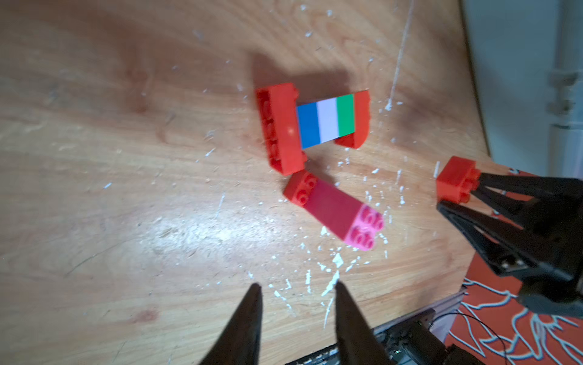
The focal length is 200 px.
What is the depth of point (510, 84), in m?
0.28
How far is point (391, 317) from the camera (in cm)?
40.6
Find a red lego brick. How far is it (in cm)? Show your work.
Location: (458, 178)
Opposite edges: (454, 202), (461, 158)
Size in the image = sqrt((461 - 454)^2 + (202 - 158)^2) = 45 px
True size ≈ 4.2 cm
Distance = focal length * true size / size in the image = 200 * 4.2 / 45 = 18.7 cm
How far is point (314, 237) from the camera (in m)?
0.24
